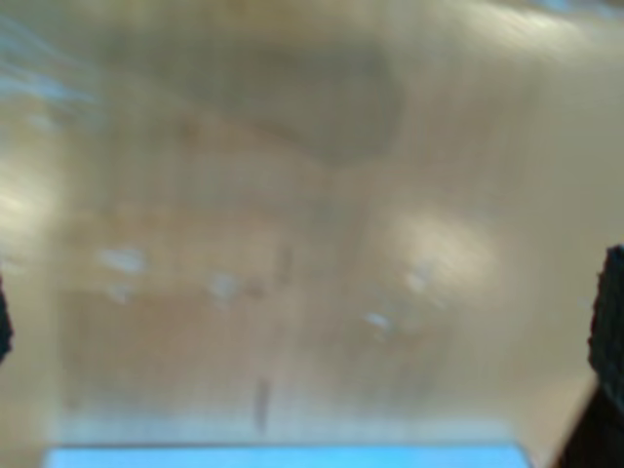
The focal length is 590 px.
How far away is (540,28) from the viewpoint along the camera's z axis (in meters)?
0.112

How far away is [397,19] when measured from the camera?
108 mm

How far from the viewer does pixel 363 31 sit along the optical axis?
4.26 inches

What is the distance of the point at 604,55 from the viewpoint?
0.117m

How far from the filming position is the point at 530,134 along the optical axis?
12.4 cm
